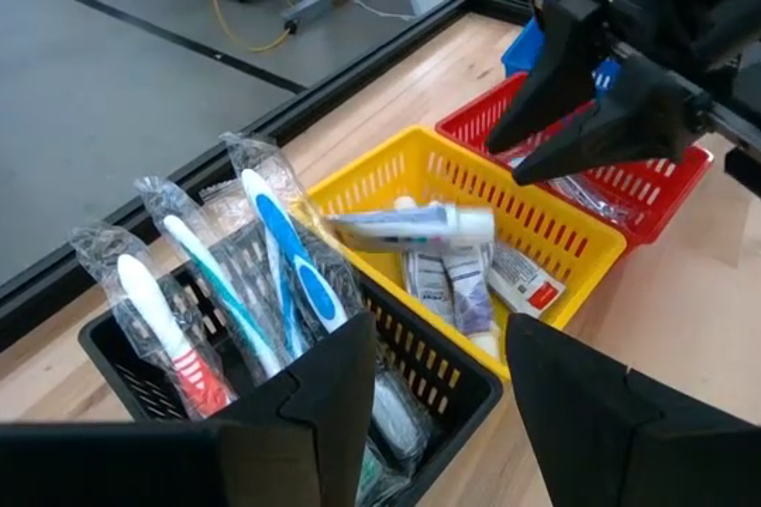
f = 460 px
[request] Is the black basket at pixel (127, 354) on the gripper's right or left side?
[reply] left
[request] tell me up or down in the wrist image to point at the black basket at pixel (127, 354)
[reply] down
